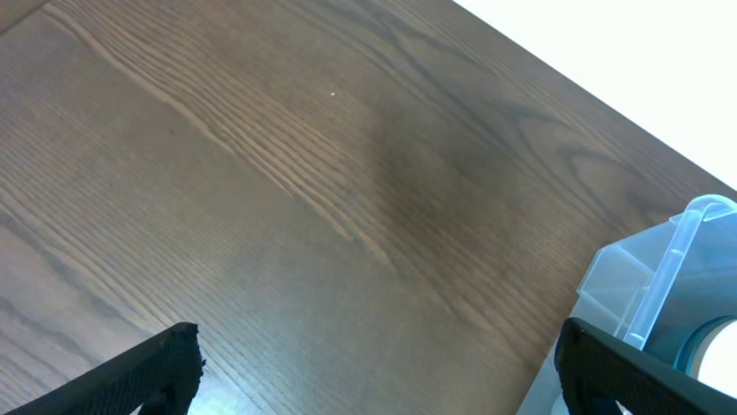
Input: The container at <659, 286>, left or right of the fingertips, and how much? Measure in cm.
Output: right 22.6
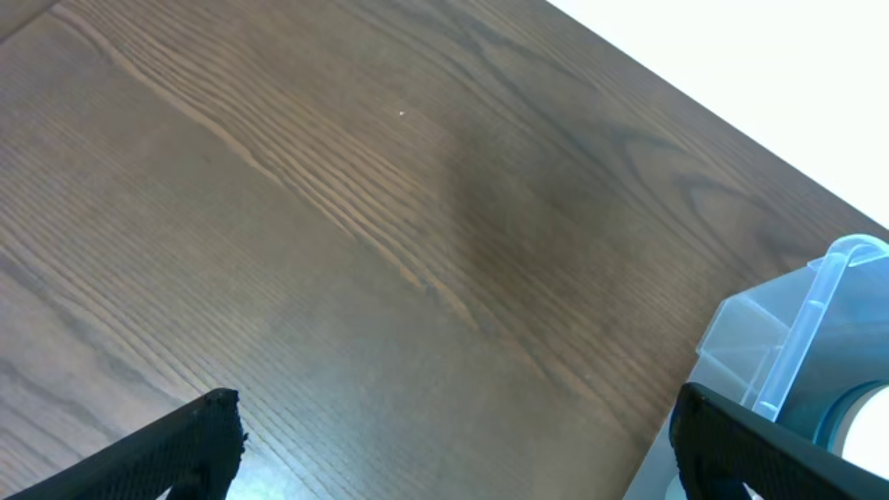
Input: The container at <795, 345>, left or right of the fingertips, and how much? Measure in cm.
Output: right 22.5
